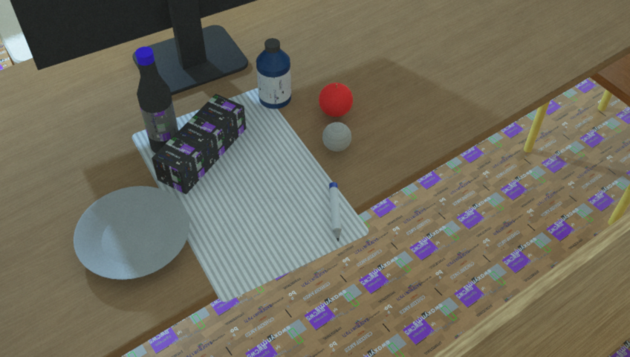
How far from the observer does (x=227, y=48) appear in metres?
1.511

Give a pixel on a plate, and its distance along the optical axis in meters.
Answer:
(131, 232), 1.197 meters

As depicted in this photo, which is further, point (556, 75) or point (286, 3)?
point (286, 3)

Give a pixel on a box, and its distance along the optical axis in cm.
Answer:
(199, 143), 125.0 cm

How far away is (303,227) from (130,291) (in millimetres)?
314

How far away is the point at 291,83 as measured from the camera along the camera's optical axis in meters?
1.454

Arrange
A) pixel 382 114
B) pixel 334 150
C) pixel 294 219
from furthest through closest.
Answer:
1. pixel 382 114
2. pixel 334 150
3. pixel 294 219

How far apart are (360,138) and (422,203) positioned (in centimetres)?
92.6

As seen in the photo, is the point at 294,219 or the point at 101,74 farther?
the point at 101,74

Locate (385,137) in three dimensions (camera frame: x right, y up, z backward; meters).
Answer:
(0.140, 0.082, -1.355)

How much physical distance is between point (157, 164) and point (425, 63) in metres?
0.635

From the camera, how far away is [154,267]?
1.133 m

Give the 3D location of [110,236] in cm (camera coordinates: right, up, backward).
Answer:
(-35.9, -10.1, -119.1)

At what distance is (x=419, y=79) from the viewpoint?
146.5 centimetres

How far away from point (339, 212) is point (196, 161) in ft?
0.907

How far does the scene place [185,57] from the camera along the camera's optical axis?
1444 mm

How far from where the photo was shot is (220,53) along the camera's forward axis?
4.926 ft

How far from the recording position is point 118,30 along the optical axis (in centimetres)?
134.8

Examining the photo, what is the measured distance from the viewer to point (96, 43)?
1.343 meters
